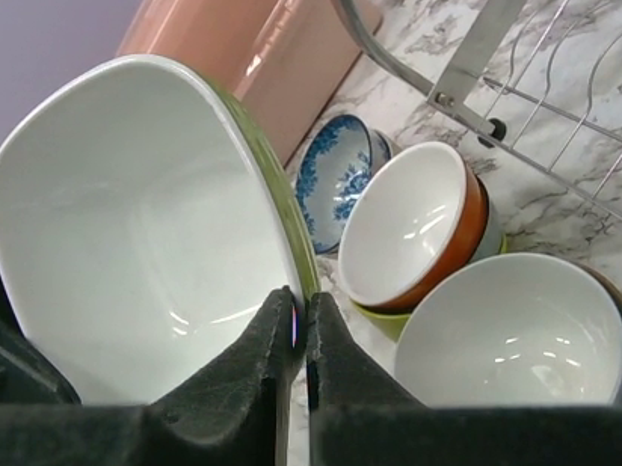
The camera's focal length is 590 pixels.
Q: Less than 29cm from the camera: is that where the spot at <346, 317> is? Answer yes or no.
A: no
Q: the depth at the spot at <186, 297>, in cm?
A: I'd estimate 20.2cm.
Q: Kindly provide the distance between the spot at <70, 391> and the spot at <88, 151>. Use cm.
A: Looks like 7.3cm.
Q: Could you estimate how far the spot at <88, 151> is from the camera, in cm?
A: It's about 18.5cm away.
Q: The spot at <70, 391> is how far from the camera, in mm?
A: Estimated at 178mm.
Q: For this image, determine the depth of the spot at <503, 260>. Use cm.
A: Maybe 31.9cm.
